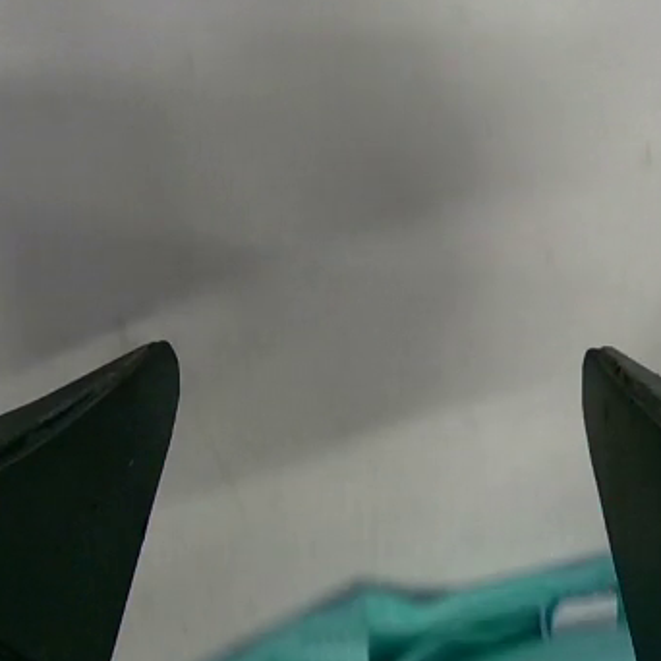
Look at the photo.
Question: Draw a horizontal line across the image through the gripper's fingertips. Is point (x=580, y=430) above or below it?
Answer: Below.

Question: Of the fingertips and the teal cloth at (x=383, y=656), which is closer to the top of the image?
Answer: The fingertips.

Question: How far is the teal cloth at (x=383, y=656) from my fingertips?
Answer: 5.6 in.

